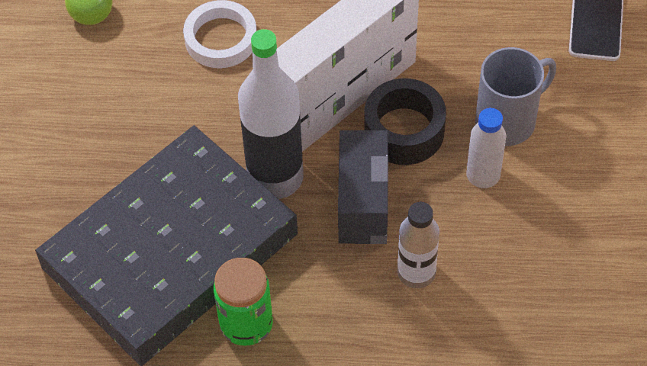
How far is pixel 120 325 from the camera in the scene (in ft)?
6.165

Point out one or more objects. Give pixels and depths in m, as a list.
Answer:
- bottle [486, 149]: 1.956 m

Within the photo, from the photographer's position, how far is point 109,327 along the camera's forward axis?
1897mm

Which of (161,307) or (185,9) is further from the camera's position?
(185,9)

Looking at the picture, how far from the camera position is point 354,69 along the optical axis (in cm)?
202.4

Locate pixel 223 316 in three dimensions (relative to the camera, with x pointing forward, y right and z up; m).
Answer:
(1.860, -0.122, -0.163)

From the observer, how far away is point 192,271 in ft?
6.291

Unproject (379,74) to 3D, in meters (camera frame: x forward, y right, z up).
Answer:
(2.088, 0.077, 0.149)

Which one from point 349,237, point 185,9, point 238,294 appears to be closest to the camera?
point 238,294

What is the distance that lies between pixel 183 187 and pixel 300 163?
0.518 feet

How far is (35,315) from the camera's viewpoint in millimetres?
1946

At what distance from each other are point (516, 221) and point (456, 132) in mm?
160

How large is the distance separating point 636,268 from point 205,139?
589 mm

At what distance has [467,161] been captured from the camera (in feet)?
6.750

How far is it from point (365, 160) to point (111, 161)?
357 mm

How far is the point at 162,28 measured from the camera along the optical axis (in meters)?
2.187

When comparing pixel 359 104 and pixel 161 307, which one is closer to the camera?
pixel 161 307

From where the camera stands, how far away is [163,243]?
1939mm
